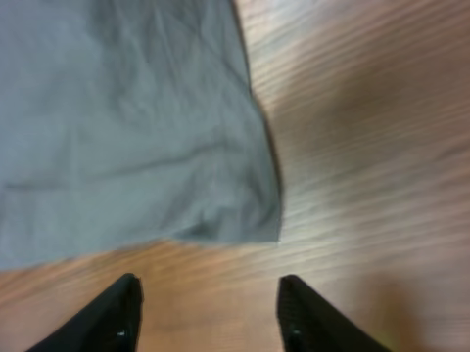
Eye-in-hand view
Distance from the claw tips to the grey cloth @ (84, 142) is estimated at 18.7 cm.
